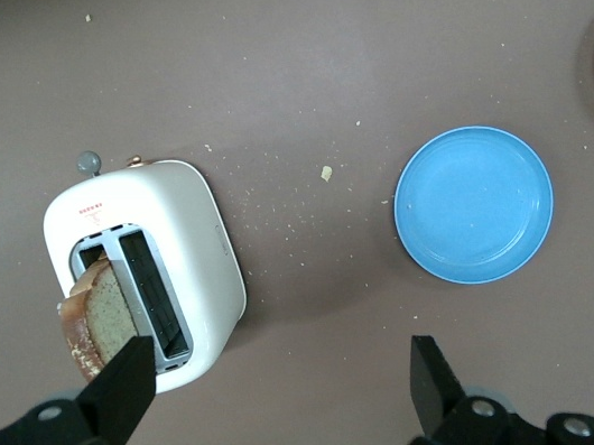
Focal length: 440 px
The blue plate at (473,193): how wide? Reply in plain English.
The blue plate at (473,193): about 8 inches.
Distance from the blue plate at (473,193) to the toaster at (147,214)? Reply in plain English.
Roughly 15 inches in a straight line.
Is the blue plate at (473,193) farther from the camera than the toaster at (147,214), or is it the other way around? Reply in plain English.
The blue plate is further.
